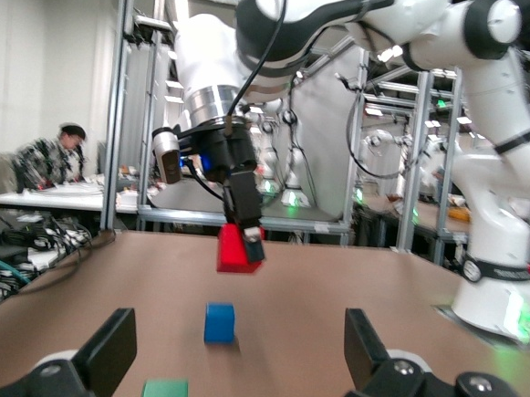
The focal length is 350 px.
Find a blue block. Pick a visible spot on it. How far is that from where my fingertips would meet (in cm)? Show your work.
Where the fingertips would meet: pixel (241, 315), depth ≈ 16.4 cm
Blue block: pixel (221, 321), depth ≈ 60.4 cm
Ahead = object depth - fingertip depth = 60.4 - 16.4 = 44.0 cm
Right of the fingertips ≈ -6.3 cm
Down from the fingertips ≈ 17.7 cm
Distance = sqrt(ahead^2 + right^2 + down^2) = sqrt(44.0^2 + (-6.3)^2 + 17.7^2) = 47.8 cm
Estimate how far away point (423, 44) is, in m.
0.60
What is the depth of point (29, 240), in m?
0.98
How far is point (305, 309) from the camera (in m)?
0.78
